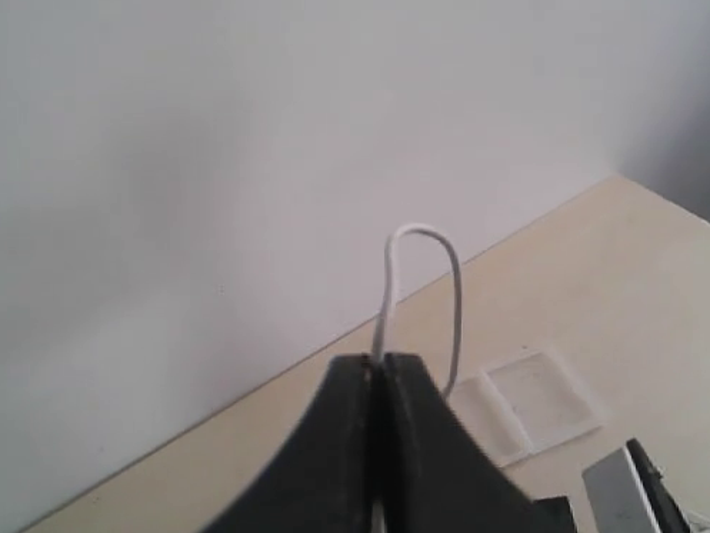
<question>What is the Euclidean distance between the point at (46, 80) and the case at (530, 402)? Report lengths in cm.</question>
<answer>57.2 cm</answer>
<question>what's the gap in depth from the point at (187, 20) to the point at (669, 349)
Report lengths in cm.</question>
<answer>34.2 cm</answer>
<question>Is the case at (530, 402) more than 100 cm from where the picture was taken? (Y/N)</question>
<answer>N</answer>
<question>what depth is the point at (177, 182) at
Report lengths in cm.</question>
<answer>55.8 cm</answer>
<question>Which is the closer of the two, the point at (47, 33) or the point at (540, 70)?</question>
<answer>The point at (47, 33)</answer>
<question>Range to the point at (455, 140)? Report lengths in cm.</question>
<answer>75.2 cm</answer>
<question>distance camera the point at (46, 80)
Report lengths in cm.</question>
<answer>44.8 cm</answer>
